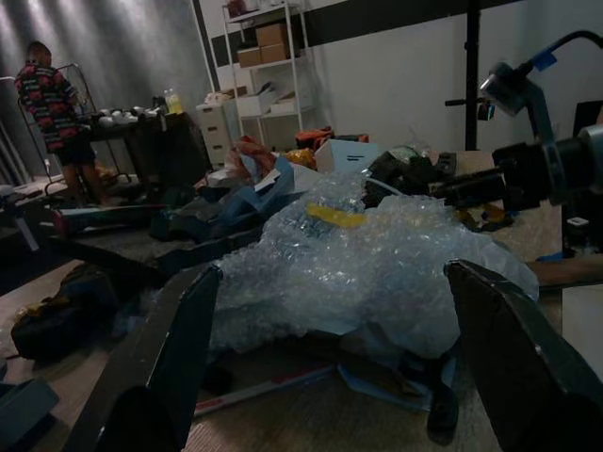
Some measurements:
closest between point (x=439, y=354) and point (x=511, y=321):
Point (x=511, y=321)
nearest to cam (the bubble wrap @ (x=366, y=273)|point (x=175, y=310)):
Point (x=175, y=310)
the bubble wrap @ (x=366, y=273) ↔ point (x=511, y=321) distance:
7in
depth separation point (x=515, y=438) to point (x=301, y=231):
8in
